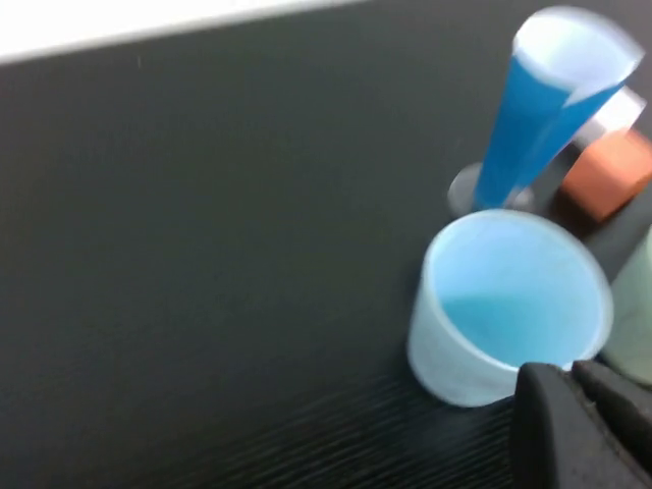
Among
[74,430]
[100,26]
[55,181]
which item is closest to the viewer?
[74,430]

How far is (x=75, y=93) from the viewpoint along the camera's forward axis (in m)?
0.446

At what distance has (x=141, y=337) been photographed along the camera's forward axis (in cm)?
34.6

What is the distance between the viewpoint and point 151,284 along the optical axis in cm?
36.4

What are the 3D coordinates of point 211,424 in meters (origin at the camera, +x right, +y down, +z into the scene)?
(-0.060, 0.089, 0.320)

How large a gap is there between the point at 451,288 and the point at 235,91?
229 millimetres

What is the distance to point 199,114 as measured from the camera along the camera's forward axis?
44.1 cm

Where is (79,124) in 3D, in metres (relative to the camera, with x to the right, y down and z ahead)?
(-0.171, -0.087, 0.430)

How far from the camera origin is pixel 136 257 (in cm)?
37.4

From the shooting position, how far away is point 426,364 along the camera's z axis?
0.311 metres

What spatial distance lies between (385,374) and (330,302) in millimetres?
54

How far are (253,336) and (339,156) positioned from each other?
0.147 meters

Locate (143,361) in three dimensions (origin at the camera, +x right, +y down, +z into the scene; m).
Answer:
(-0.101, 0.060, 0.339)

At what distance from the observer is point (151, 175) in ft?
1.340

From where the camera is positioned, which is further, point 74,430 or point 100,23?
point 100,23

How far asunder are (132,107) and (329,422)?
0.868ft

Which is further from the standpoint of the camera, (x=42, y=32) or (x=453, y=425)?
(x=42, y=32)

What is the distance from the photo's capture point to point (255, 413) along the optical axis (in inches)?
12.76

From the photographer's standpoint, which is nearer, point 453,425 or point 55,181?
point 453,425

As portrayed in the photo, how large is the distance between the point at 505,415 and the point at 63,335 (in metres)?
0.243

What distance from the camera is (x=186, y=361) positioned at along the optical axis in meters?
0.340

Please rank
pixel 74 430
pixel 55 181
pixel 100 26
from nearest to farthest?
pixel 74 430, pixel 55 181, pixel 100 26

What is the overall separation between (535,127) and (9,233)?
307 mm
